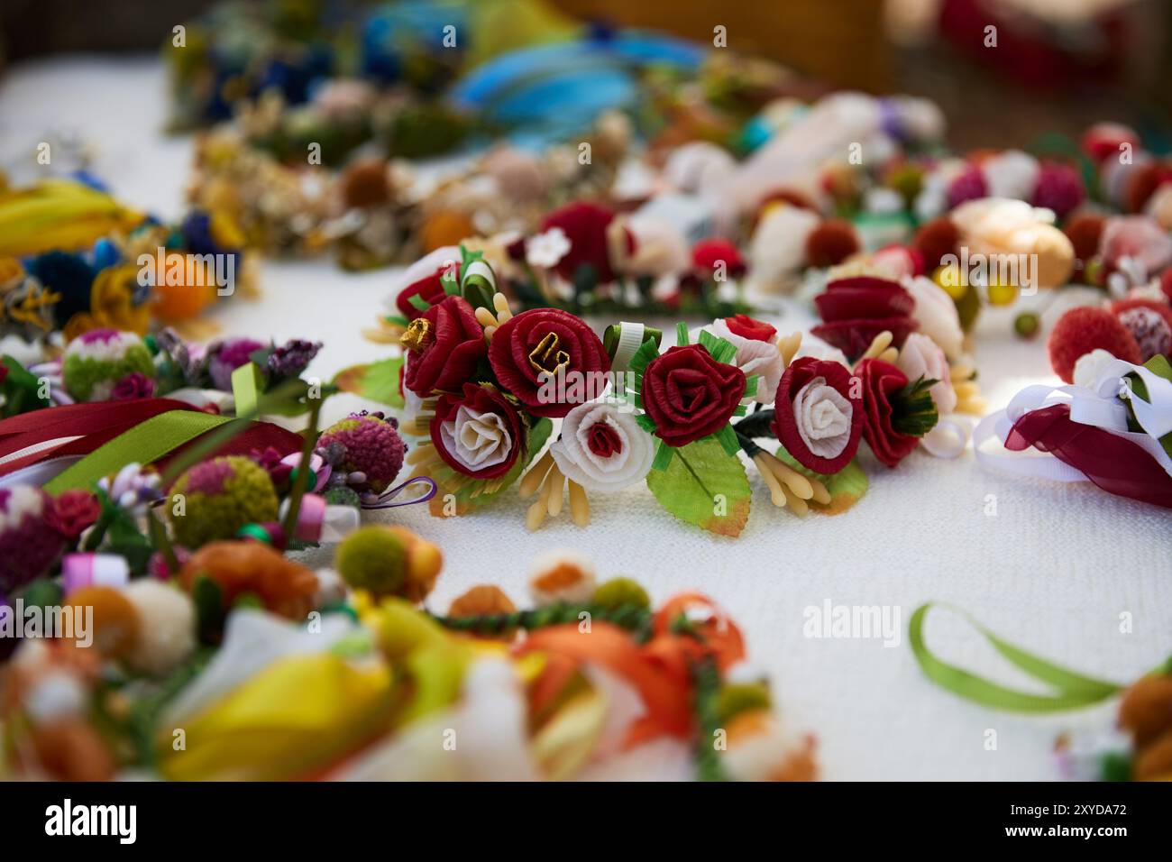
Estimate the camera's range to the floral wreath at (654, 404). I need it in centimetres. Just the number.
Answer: 47.5
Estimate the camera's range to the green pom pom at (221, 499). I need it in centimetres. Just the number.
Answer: 44.0
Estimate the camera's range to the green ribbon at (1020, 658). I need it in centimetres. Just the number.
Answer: 42.5
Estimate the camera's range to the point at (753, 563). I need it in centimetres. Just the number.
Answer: 47.6
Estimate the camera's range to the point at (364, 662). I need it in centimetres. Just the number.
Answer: 39.8
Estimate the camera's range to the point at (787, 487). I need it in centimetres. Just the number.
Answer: 50.1
